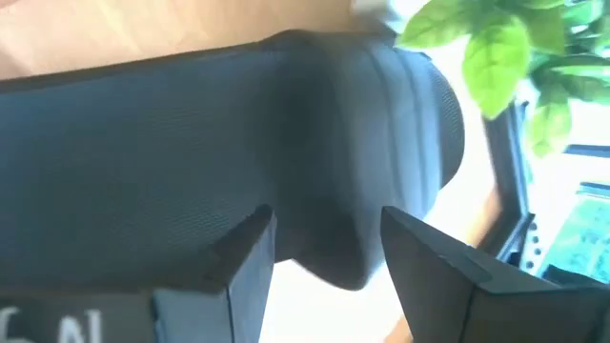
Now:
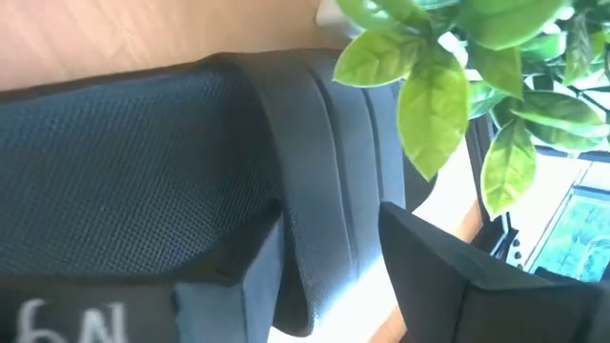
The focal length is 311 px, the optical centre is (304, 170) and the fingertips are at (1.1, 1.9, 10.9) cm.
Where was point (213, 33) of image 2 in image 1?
[262, 23]
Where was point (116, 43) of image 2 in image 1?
[183, 30]
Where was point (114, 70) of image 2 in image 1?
[182, 54]
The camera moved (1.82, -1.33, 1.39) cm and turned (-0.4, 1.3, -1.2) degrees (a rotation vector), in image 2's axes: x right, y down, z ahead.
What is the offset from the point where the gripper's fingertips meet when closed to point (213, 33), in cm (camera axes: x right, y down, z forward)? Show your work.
In image 1: (262, 23)
Lens distortion: small
Corrected for the turn = (262, 23) rotated by (0.4, -1.3, 1.2) degrees = (258, 19)
Shift in x = 258 - 213 = 45 px
Pixels from centre = 258 - 304 = -46 px
Depth = (focal length * move right - pixels from centre * move ahead) / shift = (311 * 1.82 - (-46) * 1.39) / 45 = (566.02 - (-63.94)) / 45 = 629.96 / 45 = 14.0 cm
Right of the camera = (x - centre x) * depth / focal length = (213 - 304) * 14.0 / 311 = -4.1 cm
Down from the camera = (y - centre y) * depth / focal length = (33 - 170) * 14.0 / 311 = -6.2 cm
Offset = (right, down, depth) - fingertips = (-4.1, -6.2, 14.0) - (1.1, 1.9, 10.9) = (-5.2, -8.1, 3.1) cm
Would the fingertips close on that exact spot? no
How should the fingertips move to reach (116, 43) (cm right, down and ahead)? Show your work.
In image 1: (183, 30)
Lens distortion: small
Corrected for the turn = (183, 30) rotated by (0.4, -1.3, 1.2) degrees = (177, 23)
Shift in x = 177 - 116 = 61 px
Pixels from centre = 177 - 304 = -127 px
Depth = (focal length * move right - pixels from centre * move ahead) / shift = (311 * 1.82 - (-127) * 1.39) / 61 = (566.02 - (-176.53)) / 61 = 742.55 / 61 = 12.2 cm
Right of the camera = (x - centre x) * depth / focal length = (116 - 304) * 12.2 / 311 = -7.4 cm
Down from the camera = (y - centre y) * depth / focal length = (43 - 170) * 12.2 / 311 = -5.0 cm
Offset = (right, down, depth) - fingertips = (-7.4, -5.0, 12.2) - (1.1, 1.9, 10.9) = (-8.5, -6.9, 1.3) cm
Would the fingertips close on that exact spot? no
